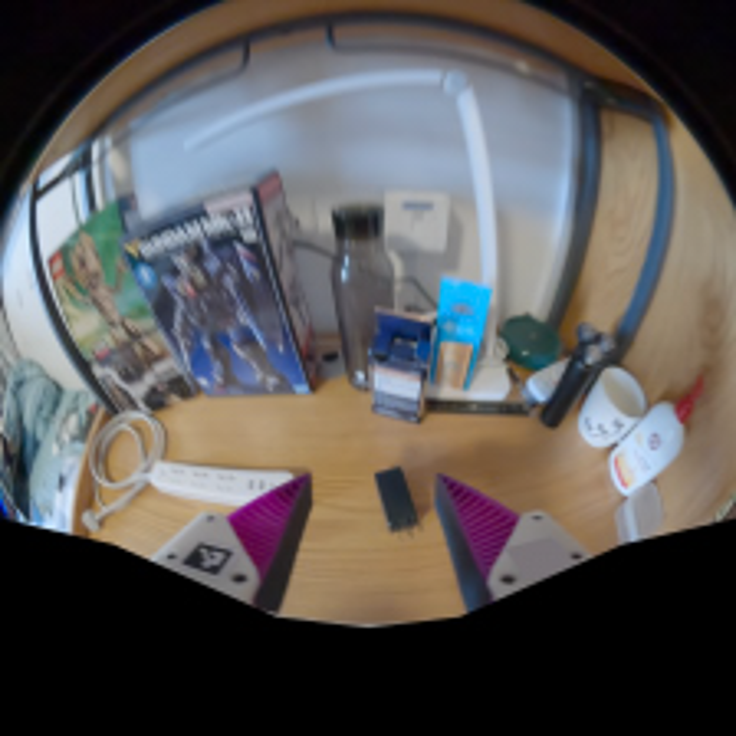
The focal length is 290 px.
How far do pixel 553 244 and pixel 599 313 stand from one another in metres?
0.148

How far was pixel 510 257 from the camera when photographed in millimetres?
428

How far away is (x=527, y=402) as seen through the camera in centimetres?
38.3

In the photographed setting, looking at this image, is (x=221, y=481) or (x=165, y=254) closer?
(x=165, y=254)

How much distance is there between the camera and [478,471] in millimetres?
323

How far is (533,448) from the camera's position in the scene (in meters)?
0.333

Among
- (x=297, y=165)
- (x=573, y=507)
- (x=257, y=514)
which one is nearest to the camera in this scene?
(x=257, y=514)

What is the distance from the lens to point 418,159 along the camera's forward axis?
327 millimetres

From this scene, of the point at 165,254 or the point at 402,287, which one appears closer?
the point at 165,254

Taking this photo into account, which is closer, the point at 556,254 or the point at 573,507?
the point at 573,507

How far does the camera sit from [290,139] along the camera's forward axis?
0.297m

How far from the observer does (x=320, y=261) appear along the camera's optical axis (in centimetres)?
43.5

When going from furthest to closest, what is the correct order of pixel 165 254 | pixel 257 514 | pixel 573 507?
pixel 573 507
pixel 165 254
pixel 257 514

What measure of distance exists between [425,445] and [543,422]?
0.595 ft

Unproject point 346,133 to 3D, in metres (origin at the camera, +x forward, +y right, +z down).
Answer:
(0.297, -0.031, -0.325)

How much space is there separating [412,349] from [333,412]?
0.504 feet

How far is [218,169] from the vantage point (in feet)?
1.026

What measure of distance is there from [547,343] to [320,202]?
43.2 centimetres

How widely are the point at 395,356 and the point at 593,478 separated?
1.085ft

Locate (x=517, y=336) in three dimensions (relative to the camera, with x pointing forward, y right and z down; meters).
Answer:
(0.438, 0.251, -0.051)

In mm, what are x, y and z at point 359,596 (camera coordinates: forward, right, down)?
(229, -9, 241)

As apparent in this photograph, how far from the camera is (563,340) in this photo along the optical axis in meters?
0.484

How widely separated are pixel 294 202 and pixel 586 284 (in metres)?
0.513
